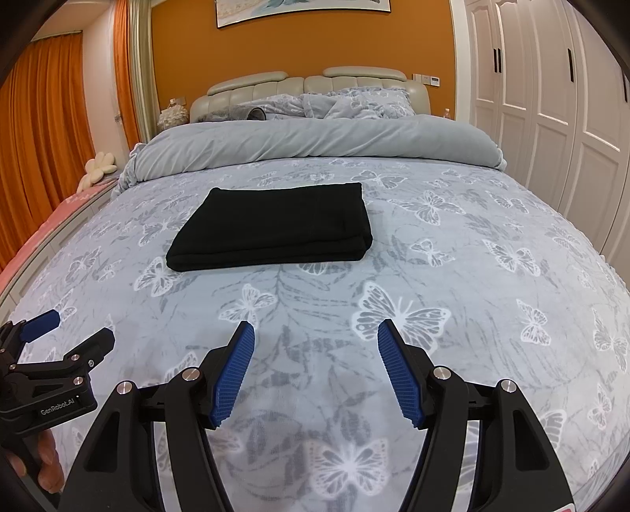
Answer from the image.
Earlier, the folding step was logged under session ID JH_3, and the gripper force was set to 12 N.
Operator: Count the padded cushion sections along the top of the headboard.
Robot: There are two padded sections along the top of the headboard.
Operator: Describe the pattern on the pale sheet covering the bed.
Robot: It has white butterflies and grey leafy shapes on a pale grey-blue background.
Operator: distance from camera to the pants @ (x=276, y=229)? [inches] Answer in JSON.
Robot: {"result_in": 14.1}
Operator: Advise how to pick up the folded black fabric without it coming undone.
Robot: Grip all the folded layers together at an edge and lift slowly, keeping it supported so it stays folded.
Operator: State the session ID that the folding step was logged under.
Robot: The folding step was logged under session ID JH_3.
